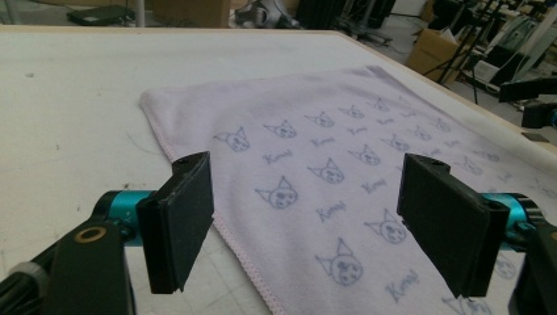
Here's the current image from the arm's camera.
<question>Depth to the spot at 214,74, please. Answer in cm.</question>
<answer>~32 cm</answer>
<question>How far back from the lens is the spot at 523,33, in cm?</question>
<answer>~266 cm</answer>
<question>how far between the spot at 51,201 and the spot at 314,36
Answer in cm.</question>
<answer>~50 cm</answer>
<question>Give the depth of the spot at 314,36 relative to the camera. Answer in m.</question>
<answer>~0.54 m</answer>
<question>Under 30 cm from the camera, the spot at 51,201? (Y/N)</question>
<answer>Y</answer>
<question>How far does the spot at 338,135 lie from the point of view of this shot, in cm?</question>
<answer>~28 cm</answer>
